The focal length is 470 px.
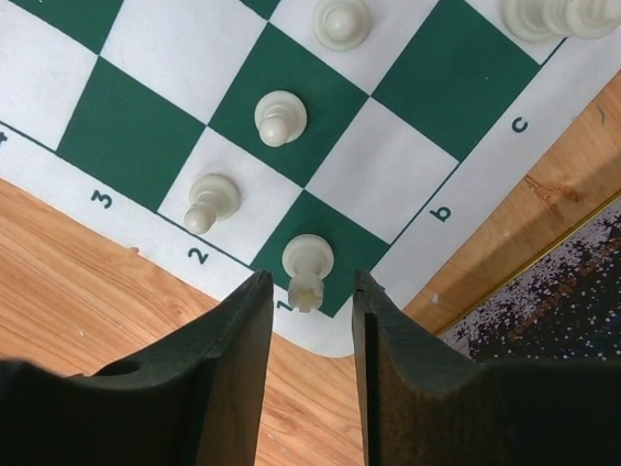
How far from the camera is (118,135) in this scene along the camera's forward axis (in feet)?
0.500

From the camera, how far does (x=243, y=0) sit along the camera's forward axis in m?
0.133

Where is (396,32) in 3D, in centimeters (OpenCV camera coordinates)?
(2.5, -5.8, 13.5)

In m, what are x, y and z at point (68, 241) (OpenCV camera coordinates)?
(-0.086, 0.003, 0.172)

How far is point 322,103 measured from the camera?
0.145 metres

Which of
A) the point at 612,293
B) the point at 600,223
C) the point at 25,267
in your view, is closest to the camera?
the point at 612,293

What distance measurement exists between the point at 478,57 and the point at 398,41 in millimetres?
25

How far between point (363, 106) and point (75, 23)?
0.088 metres

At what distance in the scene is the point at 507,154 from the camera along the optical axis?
15.0 centimetres

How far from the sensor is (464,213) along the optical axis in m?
0.160

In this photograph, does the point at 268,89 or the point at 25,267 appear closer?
the point at 268,89

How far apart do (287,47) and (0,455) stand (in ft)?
0.414

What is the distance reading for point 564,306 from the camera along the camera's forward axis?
0.468 feet

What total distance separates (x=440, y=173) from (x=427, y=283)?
1.69 inches

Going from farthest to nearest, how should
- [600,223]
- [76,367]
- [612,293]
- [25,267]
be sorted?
[76,367] > [25,267] > [600,223] > [612,293]

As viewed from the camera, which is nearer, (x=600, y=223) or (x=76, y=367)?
(x=600, y=223)

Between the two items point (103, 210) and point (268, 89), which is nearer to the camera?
point (268, 89)

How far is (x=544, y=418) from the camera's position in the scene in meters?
0.030

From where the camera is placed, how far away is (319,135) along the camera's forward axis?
5.89 inches

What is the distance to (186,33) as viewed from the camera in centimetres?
13.8

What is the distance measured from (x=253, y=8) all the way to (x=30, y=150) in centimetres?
8.6

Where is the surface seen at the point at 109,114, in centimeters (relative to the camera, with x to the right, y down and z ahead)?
(-6.3, -3.7, 14.9)

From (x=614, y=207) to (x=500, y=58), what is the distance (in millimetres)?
64
